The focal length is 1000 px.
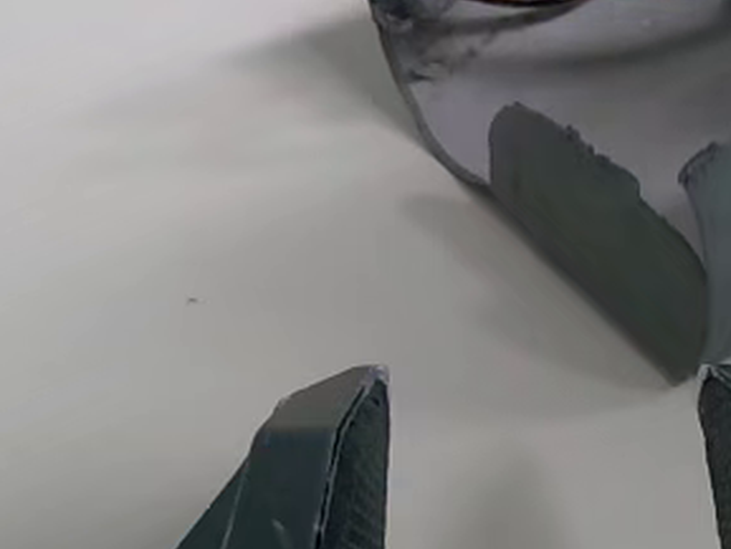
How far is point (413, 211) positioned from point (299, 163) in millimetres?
26

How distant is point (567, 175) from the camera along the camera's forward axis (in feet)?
0.504

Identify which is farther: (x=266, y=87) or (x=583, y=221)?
(x=266, y=87)

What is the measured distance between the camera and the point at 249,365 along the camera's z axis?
15.7cm

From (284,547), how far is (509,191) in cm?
11.3

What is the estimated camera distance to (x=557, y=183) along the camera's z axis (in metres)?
0.157

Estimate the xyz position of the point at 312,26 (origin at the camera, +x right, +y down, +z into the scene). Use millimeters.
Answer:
(-11, -54, 222)

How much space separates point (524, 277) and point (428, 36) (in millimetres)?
62

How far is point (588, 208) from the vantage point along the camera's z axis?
0.152m

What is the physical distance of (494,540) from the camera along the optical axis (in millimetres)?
129

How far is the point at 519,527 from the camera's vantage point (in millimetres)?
130

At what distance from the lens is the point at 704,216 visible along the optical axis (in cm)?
13.1

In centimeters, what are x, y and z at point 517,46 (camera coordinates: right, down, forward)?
(3.2, -4.7, 20.7)

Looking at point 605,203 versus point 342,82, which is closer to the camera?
point 605,203

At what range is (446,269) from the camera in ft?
0.551

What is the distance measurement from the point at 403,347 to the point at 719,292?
4.9 centimetres

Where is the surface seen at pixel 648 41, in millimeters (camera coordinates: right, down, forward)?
(61, -50, 211)

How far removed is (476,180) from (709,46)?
0.219ft

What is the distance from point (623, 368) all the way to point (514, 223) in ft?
0.121

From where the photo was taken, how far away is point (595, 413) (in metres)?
0.143
